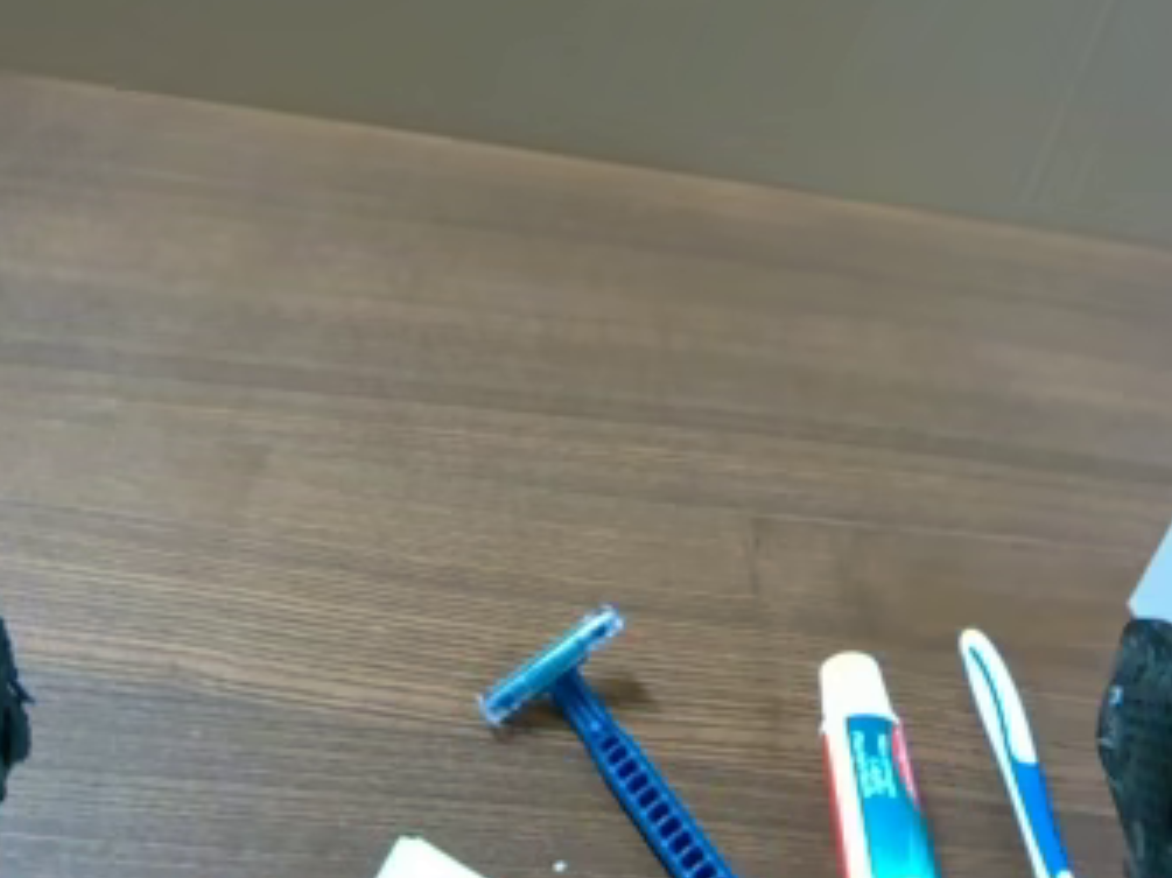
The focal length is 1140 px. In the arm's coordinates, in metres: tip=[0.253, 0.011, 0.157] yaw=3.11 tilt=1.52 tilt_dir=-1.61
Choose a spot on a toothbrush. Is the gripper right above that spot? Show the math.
Toothbrush: pixel (1002, 711)
Spot straight below the gripper: below the picture
Offset right in the picture: about 0.147 m
Offset up in the picture: about 0.147 m
Picture right, in the arm's axes = (cos(yaw), sin(yaw)) = (cos(3.11), sin(3.11)) = (-1.000, 0.032)
Picture up, in the arm's axes = (-sin(yaw), cos(yaw)) = (-0.032, -1.000)
Move = offset right * picture right + offset up * picture up = 0.147 * (-1.000, 0.032) + 0.147 * (-0.032, -1.000) = (-0.152, -0.142) m
Goal = tip + move = (0.253, 0.011) + (-0.152, -0.142) = (0.101, -0.131) m
Length of the move = sqrt((-0.152)^2 + (-0.142)^2) = 0.208 m
Lined up (within 0.02 m)? 0.208 >= 0.02, so no
